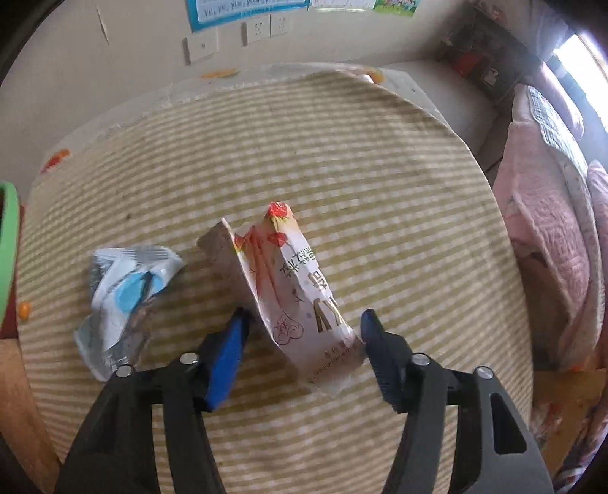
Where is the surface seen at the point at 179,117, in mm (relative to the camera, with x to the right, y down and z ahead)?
(-100, -111, 143)

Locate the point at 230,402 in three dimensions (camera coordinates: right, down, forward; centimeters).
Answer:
(-3.8, 7.6, 10.0)

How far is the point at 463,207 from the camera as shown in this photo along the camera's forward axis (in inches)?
5.97

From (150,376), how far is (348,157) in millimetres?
164

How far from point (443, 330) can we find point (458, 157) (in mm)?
153

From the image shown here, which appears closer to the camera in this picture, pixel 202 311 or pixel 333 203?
pixel 202 311

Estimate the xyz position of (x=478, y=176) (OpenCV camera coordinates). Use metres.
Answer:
(0.164, -0.075, 0.165)

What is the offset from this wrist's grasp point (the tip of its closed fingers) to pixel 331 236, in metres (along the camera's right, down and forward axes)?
(0.014, -0.048, 0.001)

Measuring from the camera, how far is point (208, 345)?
3.19 inches

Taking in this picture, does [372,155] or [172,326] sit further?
[372,155]

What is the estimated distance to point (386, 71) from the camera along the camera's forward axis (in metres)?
0.195

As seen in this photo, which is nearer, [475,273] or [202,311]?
[202,311]

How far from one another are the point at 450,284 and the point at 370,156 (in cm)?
10.4

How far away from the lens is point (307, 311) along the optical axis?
3.43 inches

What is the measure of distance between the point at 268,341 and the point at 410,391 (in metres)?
0.070

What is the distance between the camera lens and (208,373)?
6.9 centimetres

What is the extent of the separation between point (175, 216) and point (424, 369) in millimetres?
145

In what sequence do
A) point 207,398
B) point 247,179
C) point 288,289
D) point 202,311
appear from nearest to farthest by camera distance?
point 207,398 → point 288,289 → point 202,311 → point 247,179

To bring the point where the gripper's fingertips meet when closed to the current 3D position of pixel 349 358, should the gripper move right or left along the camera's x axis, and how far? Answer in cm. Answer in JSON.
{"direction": "right", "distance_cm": 1.8}

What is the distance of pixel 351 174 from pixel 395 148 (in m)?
0.050

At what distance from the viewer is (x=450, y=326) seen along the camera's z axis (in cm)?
12.5

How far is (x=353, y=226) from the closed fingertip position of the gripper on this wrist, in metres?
0.061

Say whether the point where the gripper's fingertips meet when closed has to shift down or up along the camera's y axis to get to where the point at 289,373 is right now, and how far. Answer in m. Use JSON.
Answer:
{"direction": "down", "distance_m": 0.023}

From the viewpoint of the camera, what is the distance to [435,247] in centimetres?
13.8

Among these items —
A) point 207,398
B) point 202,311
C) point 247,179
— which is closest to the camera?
point 207,398

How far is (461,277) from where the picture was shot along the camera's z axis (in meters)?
0.135

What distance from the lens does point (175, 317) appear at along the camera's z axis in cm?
10.8
